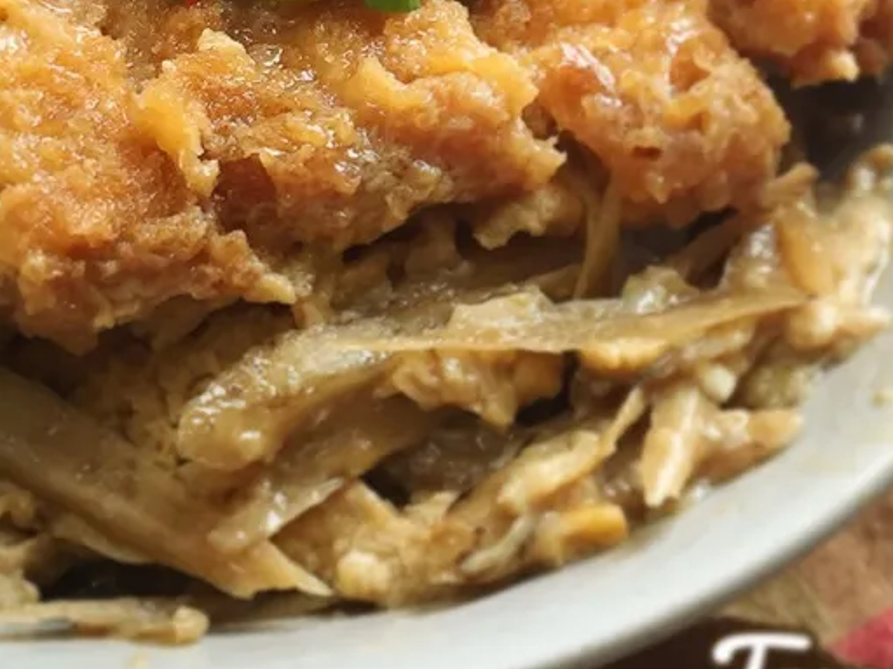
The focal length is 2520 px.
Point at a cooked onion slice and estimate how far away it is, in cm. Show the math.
Pixel: (464, 331)
Edges: (187, 410), (799, 295)
Size in the image = √((799 − 187)² + (410 − 295)²) = 623 px
True size ≈ 6.5 cm
Depth = focal length × true size / size in the image = 2520 × 6.5 / 623 = 26.3 cm
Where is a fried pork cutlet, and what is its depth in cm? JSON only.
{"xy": [426, 67], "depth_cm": 26.4}
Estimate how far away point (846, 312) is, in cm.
27.3
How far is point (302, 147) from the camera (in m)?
0.26
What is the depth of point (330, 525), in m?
0.26
